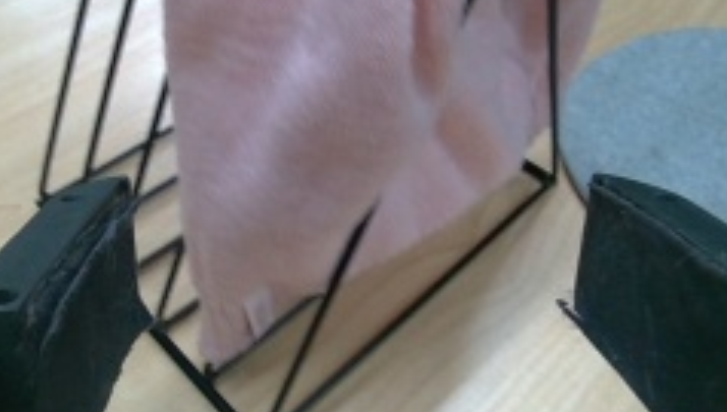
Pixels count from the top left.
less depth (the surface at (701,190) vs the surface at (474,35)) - The surface at (474,35)
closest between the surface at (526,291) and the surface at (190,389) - The surface at (190,389)
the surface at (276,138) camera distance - 15.9 centimetres
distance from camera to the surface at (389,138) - 15.5 centimetres
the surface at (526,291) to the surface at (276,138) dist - 16.7 centimetres
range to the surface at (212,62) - 16.0 centimetres
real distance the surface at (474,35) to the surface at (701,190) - 19.6 centimetres
